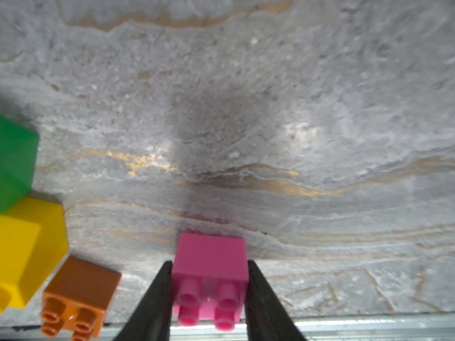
- Once the picture is given a quarter turn to the right, is the pink brick seen at (211, 277) positioned lower or higher than the long orange plastic brick seen at (78, 293)?
= lower
- Picture this frame reflected across its horizontal center line. On which side of the pink brick seen at (211, 277), left or right, does the long orange plastic brick seen at (78, 293) land?
= left
